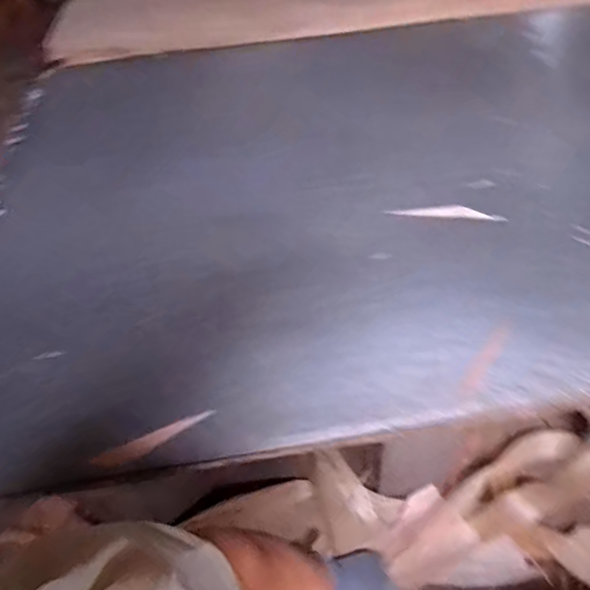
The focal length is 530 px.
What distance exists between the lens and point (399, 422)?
28.22 inches

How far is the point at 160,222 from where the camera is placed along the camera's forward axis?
1.053 meters

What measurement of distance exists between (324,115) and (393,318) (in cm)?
62.0

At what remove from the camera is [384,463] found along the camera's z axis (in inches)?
54.96

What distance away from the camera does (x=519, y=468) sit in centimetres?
137.4

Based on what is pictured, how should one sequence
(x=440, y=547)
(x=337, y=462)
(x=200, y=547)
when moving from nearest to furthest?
(x=200, y=547) → (x=440, y=547) → (x=337, y=462)

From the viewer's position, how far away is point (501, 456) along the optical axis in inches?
54.75

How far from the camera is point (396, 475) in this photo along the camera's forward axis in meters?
1.377

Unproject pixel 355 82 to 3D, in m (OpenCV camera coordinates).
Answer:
(0.150, -0.529, 1.322)

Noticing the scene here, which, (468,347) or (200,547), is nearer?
(200,547)

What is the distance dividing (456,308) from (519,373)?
14.5cm

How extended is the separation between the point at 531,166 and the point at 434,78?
16.20 inches

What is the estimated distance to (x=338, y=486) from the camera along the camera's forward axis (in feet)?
4.567

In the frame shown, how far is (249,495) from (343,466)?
9.97 inches

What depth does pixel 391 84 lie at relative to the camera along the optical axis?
1313 millimetres

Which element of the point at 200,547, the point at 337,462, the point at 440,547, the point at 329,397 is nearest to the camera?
the point at 200,547

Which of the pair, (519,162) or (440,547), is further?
(440,547)

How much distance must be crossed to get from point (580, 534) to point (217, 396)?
3.420 ft

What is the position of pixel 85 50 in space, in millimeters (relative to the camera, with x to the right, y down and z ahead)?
(-892, -1043, 2317)

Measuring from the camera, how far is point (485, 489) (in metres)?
1.353

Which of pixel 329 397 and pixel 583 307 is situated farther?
pixel 583 307

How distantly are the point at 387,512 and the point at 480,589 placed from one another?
26.5 centimetres

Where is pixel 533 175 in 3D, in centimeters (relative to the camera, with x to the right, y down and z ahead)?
(47.2, -23.7, 104.2)
